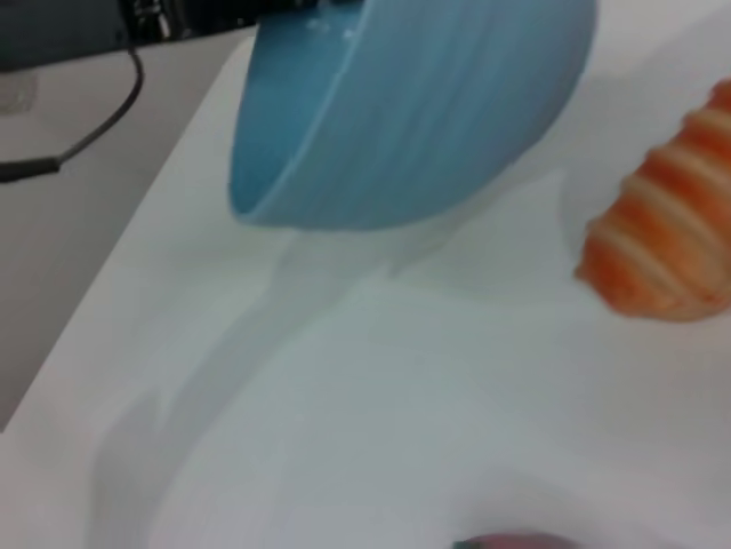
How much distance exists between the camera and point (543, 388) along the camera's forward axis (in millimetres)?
297

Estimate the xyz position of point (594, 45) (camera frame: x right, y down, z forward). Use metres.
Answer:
(0.121, -0.126, 0.382)

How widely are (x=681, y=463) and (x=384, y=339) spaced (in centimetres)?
17.4

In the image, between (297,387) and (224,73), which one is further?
(224,73)

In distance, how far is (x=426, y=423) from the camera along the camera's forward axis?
1.087ft

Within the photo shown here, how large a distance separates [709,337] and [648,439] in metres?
0.044

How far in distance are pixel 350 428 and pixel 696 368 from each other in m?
0.177

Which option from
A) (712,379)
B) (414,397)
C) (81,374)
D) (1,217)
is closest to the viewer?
(712,379)

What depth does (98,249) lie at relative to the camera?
967 millimetres

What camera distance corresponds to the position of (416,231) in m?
0.409

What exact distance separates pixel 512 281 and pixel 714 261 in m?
0.109

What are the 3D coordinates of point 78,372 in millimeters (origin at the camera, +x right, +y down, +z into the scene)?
(-276, 90, 654)

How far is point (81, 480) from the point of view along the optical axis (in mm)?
542

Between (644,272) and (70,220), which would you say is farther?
(70,220)

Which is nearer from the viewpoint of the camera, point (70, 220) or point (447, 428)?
point (447, 428)

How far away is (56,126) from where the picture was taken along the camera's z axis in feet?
2.894

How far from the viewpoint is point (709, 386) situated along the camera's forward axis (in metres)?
0.251

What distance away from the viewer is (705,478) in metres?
0.237

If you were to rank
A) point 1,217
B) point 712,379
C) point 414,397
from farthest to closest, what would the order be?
point 1,217 > point 414,397 > point 712,379

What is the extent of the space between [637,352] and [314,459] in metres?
0.181

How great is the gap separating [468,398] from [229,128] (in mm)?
480

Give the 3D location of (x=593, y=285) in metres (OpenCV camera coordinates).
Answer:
(0.088, 0.004, 0.277)

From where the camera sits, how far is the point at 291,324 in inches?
17.76
